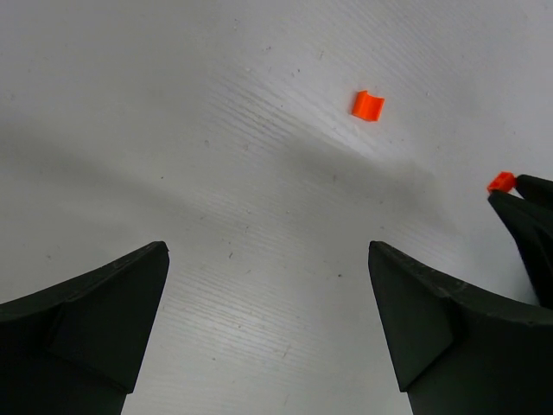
Distance to the held brick at column 500, row 181 exceeds distance to pixel column 75, row 334 by how much in cm? Number only. 13.0
the depth at pixel column 516, row 138 in cm? Number only. 28.0
Using depth, how far is the held brick at column 500, row 181 from pixel column 516, row 138 in cm? Number only. 9.7
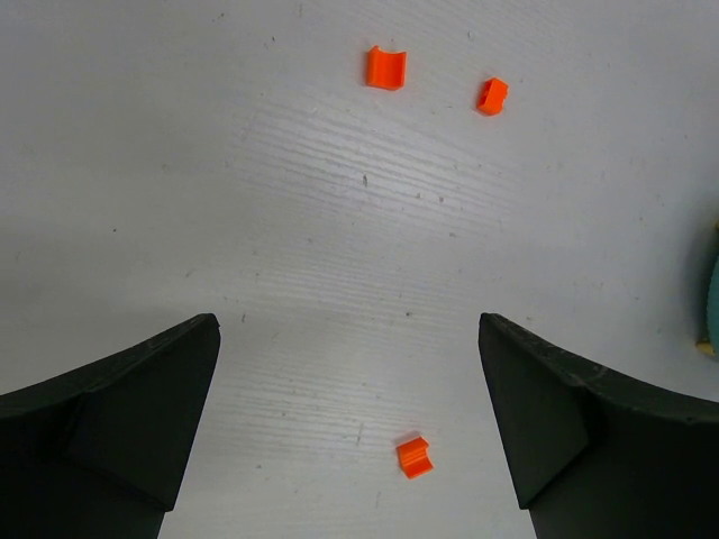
Distance to pixel column 530, row 157 exceeds distance to the grooved orange brick at column 387, row 67 by how much in cm? Number only. 4.1
the depth at the tabletop at column 169, row 168 in cm? Number only. 18.5
Using depth, how far is the tabletop at column 169, row 168 from the smaller orange brick at column 491, row 97 in cm? Number only. 16.1
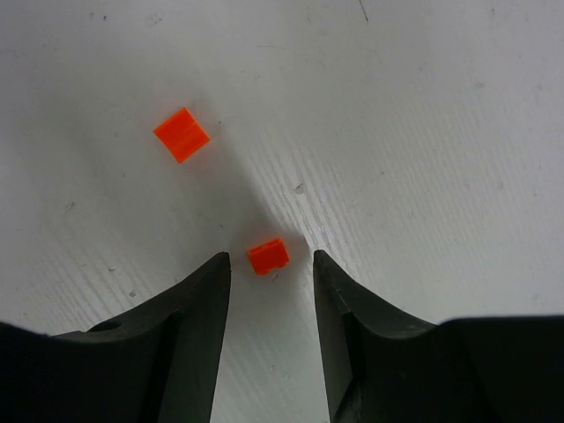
the depth at pixel column 431, row 17 in cm? Number only. 15.5
Using depth, how far is the small orange brick at column 266, row 256 from pixel column 386, row 297 in cm? Number only. 6.5
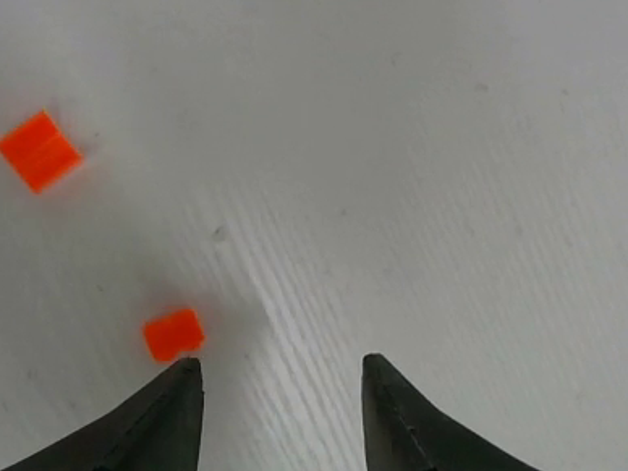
the depth at the table at column 560, row 138 in cm? Number only. 22.8
Using depth, how far is the table at column 560, row 138 from pixel column 214, row 248 in cm? Number only. 12.8
